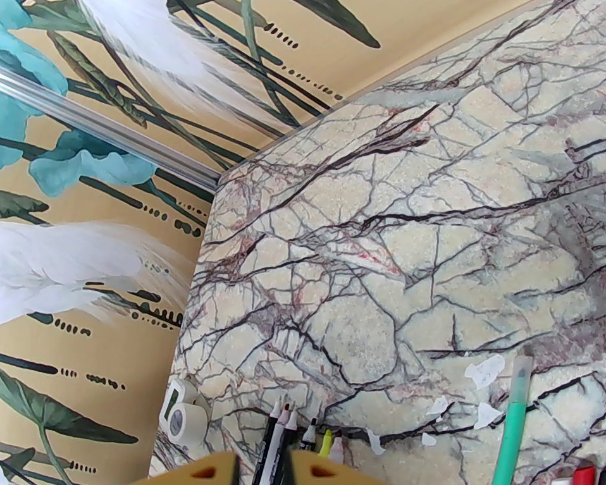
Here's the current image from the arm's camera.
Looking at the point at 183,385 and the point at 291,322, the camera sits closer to the point at 291,322.
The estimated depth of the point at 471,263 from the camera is 348 mm.
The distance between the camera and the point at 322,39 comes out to 526 mm.
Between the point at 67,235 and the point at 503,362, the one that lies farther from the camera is the point at 67,235.
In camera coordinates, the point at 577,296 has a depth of 260 mm.
